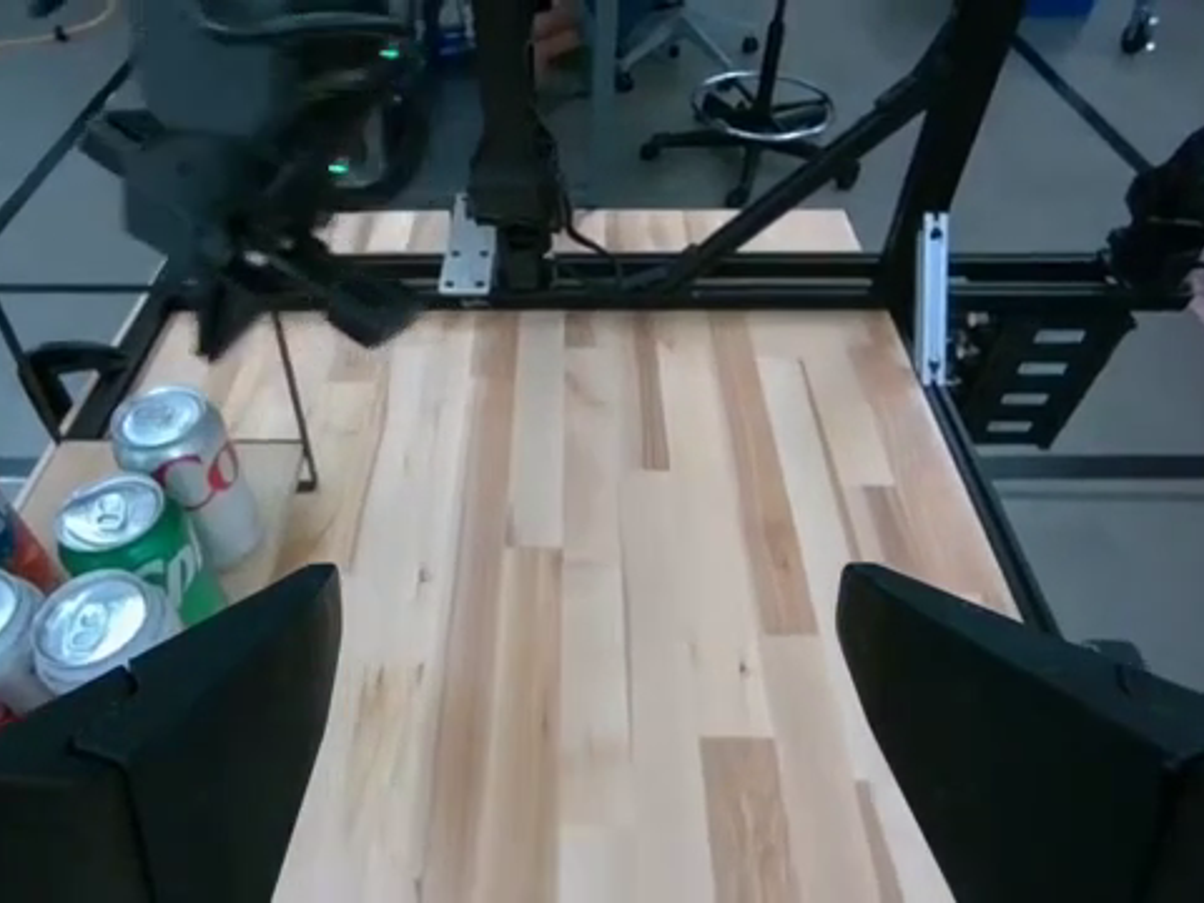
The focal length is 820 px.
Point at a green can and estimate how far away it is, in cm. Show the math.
Position in the image: (121, 530)
Edge pixels: (64, 505), (215, 573)
Span in the image = sqrt((215 - 64)**2 + (573 - 505)**2) = 166 px
Actual span ~ 9.2 cm
Distance from the camera = focal length * actual span / span in the image = 820 * 9.2 / 166 = 45.4 cm
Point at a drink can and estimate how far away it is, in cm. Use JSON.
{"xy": [171, 437], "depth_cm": 46.8}
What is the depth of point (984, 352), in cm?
82.2
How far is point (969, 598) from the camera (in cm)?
57.4
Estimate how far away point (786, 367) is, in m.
0.744
